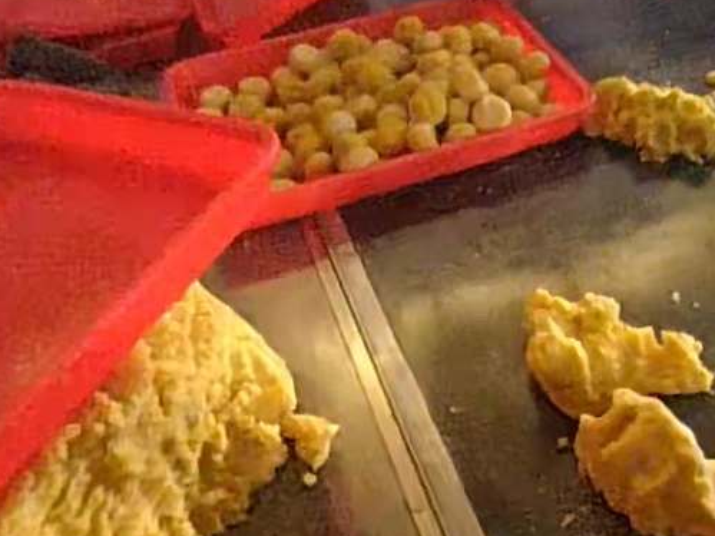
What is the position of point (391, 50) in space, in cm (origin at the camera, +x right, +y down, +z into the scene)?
(4.2, -25.7, 92.5)

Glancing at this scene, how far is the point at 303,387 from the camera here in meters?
0.612

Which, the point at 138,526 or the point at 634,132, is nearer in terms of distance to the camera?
the point at 138,526

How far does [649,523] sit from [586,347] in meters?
0.126

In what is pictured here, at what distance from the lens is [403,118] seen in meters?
0.757

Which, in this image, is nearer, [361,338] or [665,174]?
[361,338]

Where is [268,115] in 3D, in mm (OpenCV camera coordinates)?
(-89, -160, 841)

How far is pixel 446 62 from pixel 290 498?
46.8 cm

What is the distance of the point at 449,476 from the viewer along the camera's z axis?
1.757ft

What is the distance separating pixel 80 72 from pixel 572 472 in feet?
2.402

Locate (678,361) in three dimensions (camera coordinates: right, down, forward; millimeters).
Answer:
(225, 66, 538)

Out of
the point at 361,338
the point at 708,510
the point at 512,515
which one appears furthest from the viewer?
the point at 361,338

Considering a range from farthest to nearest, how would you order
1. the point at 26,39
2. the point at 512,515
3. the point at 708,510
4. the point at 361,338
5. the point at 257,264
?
1. the point at 26,39
2. the point at 257,264
3. the point at 361,338
4. the point at 512,515
5. the point at 708,510

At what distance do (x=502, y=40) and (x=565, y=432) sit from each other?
474 millimetres

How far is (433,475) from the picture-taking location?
0.539m

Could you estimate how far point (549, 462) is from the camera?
1.761ft

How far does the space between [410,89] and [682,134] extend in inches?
10.48

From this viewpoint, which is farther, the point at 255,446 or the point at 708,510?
the point at 255,446

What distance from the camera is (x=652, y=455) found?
463mm

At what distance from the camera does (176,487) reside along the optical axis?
20.89 inches

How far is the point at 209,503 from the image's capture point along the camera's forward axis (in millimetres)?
549

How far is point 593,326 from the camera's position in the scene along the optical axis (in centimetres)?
55.4

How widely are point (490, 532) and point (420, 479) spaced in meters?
0.057
